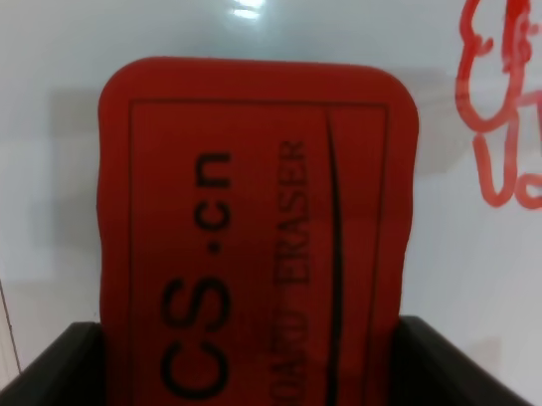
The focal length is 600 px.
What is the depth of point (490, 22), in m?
0.150
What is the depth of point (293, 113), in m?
0.107
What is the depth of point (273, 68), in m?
0.107
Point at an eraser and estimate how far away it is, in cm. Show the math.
Pixel: (255, 229)
Edge pixels: (102, 242), (406, 245)
Size in pixels = sqrt((406 - 102)^2 + (245 - 242)^2) = 304 px
Physical size ≈ 5.6 cm
Distance = focal length * physical size / size in pixels = 600 * 5.6 / 304 = 11.1 cm
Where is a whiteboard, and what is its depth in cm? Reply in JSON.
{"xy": [204, 9], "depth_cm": 14.6}
